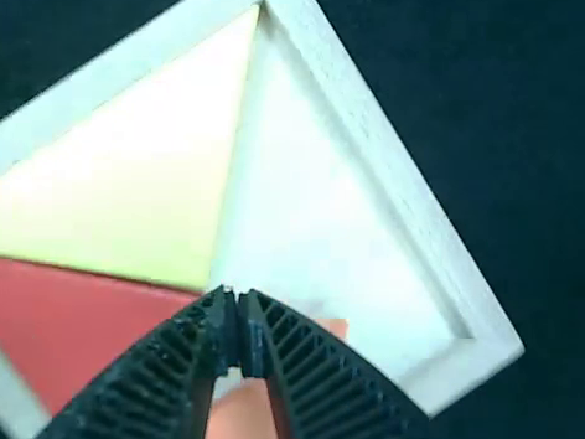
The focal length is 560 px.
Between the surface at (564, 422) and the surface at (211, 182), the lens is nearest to the surface at (211, 182).
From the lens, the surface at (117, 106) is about 5.5 in away.
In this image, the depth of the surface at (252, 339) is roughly 4.6 in.
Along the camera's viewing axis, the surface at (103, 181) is 5.5 in out.
